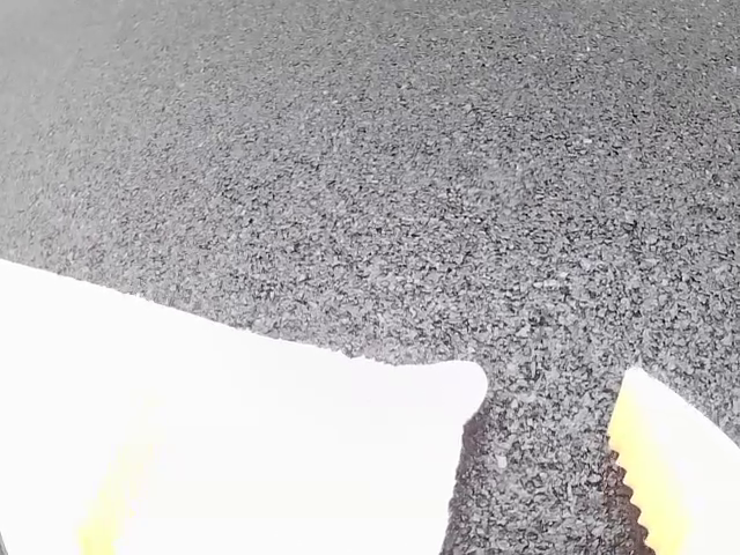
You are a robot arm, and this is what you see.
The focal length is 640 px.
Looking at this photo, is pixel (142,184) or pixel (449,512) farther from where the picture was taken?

Pixel (142,184) is more distant.

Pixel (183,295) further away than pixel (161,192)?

No.

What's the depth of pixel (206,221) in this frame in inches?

I'd estimate 6.9 inches.

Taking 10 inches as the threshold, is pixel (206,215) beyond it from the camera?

No.

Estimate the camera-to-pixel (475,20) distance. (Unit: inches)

That's 7.6 inches.

